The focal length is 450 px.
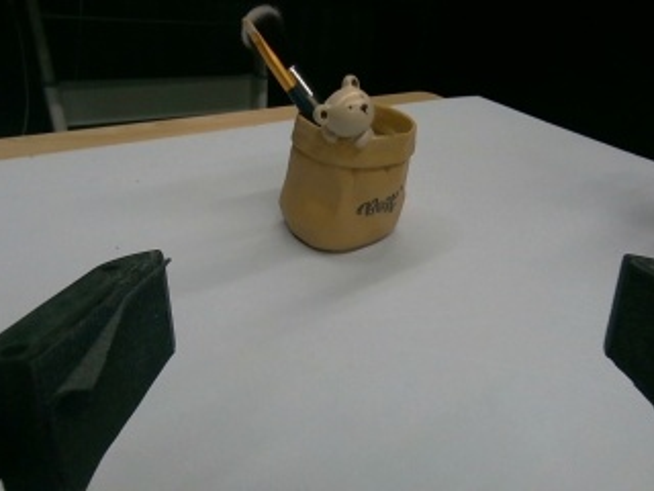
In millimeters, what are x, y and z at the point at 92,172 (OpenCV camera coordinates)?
(-179, -56, 346)

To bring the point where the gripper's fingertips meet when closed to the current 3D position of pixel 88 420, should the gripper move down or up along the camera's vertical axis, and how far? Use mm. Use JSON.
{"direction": "down", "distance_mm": 17}

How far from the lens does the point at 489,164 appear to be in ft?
1.477

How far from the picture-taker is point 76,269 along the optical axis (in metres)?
0.251

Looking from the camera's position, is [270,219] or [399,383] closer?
[399,383]

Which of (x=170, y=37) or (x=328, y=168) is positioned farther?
(x=170, y=37)

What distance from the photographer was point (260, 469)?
165mm

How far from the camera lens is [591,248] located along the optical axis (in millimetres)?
329

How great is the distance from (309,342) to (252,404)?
45mm

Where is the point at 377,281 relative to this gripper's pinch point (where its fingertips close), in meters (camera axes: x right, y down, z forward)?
(0.017, 0.014, 0.156)

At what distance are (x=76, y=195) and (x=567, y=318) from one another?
333mm

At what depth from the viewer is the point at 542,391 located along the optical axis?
21.0cm

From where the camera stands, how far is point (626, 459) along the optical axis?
18.3cm

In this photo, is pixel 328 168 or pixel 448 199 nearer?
pixel 328 168

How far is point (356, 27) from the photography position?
2.257m

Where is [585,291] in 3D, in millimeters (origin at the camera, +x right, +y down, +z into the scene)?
(169, 30, 282)

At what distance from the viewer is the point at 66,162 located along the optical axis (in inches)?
13.98

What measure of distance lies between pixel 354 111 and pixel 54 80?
1528mm

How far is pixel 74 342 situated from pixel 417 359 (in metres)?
0.182

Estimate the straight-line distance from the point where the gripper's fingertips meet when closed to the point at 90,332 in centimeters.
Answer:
6.8

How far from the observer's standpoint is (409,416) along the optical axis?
0.191 meters

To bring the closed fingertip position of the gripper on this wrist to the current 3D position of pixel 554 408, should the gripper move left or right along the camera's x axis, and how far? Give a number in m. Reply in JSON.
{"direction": "right", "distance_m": 0.093}

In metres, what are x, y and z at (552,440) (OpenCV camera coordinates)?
(0.098, 0.085, 0.188)

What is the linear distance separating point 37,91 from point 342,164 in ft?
5.183

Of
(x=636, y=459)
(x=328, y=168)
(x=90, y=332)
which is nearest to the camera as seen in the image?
(x=90, y=332)

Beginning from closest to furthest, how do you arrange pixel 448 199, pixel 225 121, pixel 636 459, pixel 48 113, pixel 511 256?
pixel 636 459
pixel 511 256
pixel 448 199
pixel 225 121
pixel 48 113

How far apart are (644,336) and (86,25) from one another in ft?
5.679
